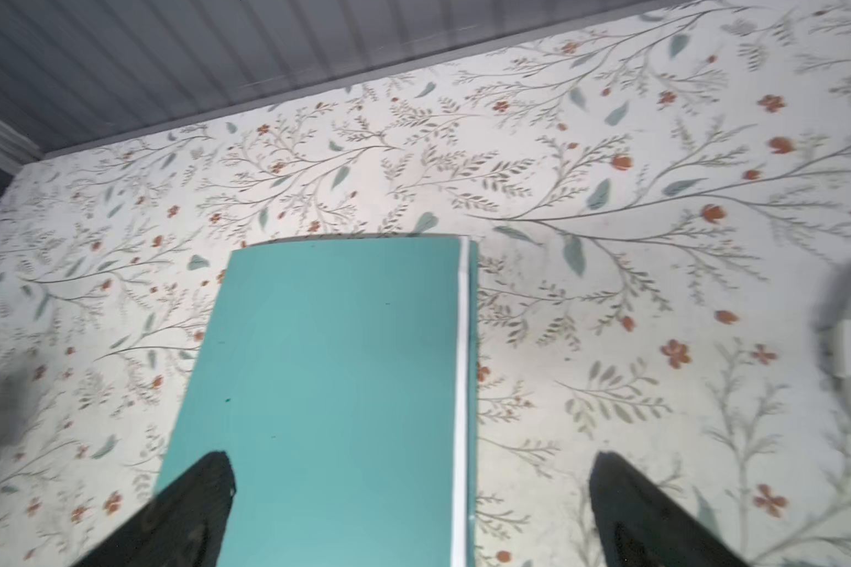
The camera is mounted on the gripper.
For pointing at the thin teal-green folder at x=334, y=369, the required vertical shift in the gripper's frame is down.
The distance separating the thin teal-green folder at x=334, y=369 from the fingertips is 217 millimeters.
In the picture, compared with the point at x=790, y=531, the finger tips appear higher.
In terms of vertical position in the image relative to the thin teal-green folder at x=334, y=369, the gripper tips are further down.
